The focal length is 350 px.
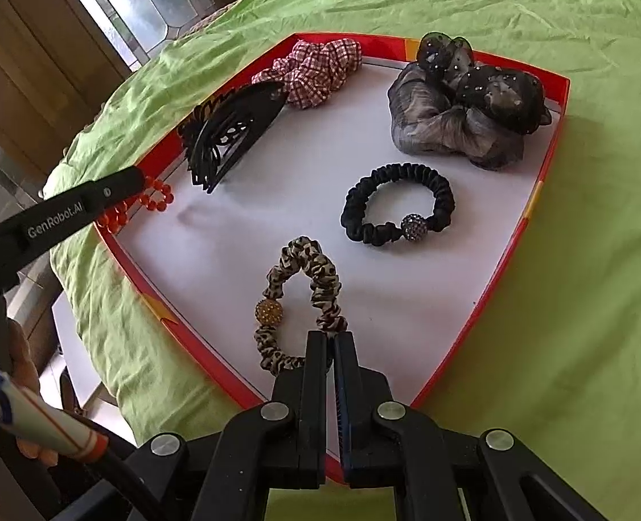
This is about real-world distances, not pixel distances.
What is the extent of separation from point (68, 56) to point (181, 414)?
982 millimetres

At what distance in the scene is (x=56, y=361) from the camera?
0.83 metres

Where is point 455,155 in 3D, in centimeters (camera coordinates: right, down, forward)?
(7.9, -6.1, 18.7)

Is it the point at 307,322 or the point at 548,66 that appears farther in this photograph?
the point at 548,66

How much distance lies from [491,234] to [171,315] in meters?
0.17

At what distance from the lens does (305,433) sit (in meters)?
0.07

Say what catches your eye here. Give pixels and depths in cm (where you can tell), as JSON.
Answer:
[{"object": "leopard-print fabric scrunchie", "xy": [299, 307], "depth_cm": 16.4}, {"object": "shallow red-rimmed white tray", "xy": [551, 142]}]

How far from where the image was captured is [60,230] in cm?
10.5

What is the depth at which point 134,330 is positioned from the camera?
192 mm

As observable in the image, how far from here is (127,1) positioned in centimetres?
67.7

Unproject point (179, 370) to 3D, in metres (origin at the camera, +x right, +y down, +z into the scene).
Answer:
(-0.072, 0.057, 0.163)

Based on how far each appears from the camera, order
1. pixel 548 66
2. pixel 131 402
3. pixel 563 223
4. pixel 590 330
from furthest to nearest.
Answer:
pixel 548 66
pixel 131 402
pixel 563 223
pixel 590 330

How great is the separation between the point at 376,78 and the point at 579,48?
205 millimetres

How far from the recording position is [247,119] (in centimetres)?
24.2

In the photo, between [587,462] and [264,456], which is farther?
[587,462]

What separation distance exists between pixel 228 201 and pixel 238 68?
22.2 cm

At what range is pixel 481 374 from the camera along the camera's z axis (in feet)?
0.42

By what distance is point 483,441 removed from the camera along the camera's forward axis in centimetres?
6.6
